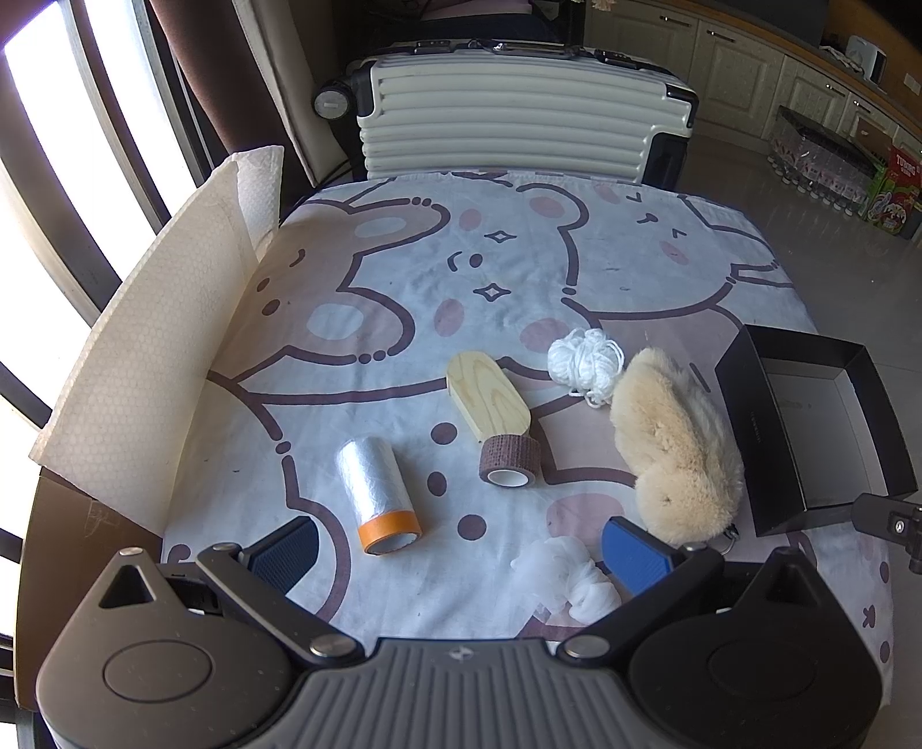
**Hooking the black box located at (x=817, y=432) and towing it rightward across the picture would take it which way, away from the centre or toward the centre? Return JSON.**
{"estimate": "away from the centre"}

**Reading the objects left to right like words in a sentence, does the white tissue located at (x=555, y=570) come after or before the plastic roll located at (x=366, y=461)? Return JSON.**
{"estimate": "after"}

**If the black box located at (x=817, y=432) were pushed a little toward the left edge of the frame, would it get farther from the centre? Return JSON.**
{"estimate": "no"}

